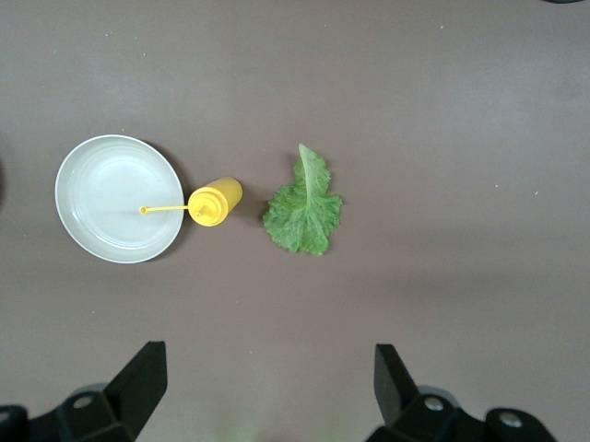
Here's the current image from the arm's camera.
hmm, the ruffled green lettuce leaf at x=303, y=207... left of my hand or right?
Right

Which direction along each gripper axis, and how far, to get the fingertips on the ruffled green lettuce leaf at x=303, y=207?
Right 2.4 cm, up 3.8 cm, forward 38.7 cm

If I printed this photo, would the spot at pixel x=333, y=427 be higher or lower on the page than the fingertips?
Lower

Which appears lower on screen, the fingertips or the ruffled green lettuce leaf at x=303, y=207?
The fingertips

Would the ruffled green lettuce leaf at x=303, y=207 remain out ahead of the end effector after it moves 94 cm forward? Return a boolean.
False

